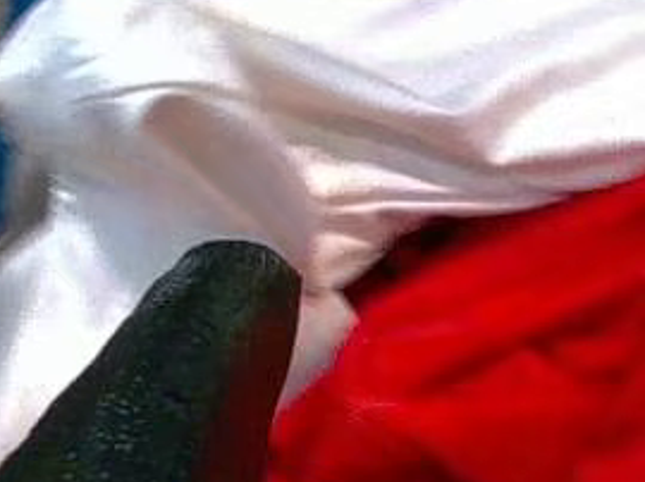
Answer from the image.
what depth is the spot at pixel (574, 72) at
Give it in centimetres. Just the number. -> 25.9
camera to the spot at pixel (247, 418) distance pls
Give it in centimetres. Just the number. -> 8.1
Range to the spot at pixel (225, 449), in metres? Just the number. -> 0.074
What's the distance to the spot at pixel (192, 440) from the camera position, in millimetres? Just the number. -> 69
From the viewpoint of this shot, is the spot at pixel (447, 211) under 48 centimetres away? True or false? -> true
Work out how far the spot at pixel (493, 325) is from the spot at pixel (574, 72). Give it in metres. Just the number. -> 0.091
